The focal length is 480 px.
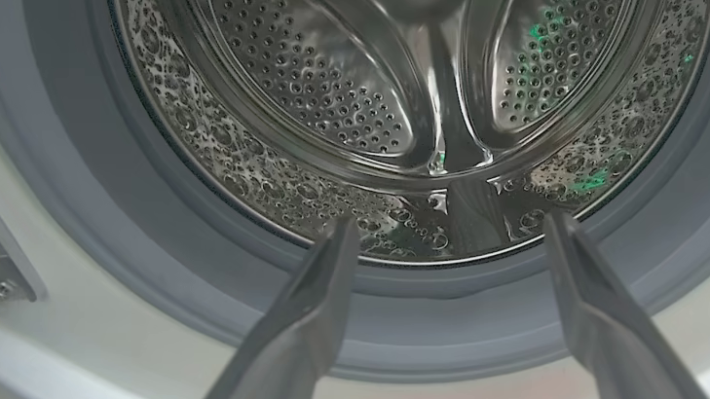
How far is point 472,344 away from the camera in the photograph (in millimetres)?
222

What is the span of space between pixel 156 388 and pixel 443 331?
0.451 ft

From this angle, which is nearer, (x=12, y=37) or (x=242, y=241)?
(x=12, y=37)

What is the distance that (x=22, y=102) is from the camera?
17.1 centimetres

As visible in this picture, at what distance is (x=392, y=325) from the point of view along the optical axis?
237mm

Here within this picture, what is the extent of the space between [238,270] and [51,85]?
10.4 centimetres

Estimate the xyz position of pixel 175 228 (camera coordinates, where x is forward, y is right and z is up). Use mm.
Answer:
(218, -73, -11)

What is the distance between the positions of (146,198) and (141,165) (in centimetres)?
1.4

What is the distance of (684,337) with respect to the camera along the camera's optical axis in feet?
0.690

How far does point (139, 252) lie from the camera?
20.8 cm

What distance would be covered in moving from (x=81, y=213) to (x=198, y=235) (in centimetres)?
4.5

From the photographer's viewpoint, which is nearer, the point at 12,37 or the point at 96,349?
the point at 12,37

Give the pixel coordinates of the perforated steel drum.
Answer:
(413,46)

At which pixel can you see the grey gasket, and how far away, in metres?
(63, 212), 0.195 metres

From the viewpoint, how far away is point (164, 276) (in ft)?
0.703

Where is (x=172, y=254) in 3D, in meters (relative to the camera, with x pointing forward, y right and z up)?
(0.212, -0.072, -0.022)

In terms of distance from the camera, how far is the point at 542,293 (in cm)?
22.6

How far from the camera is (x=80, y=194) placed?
19.2cm
